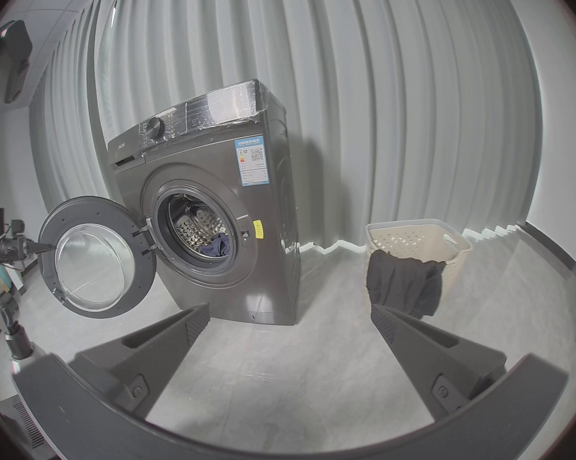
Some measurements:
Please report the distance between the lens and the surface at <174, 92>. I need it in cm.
72 centimeters.
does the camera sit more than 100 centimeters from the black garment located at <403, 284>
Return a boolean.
False
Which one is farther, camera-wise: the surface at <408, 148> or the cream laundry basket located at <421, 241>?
The surface at <408, 148>.
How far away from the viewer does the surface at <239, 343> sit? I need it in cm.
64 centimeters.
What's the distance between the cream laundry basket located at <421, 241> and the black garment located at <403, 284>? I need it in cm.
37 centimeters.
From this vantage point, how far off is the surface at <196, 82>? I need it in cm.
69 centimeters.
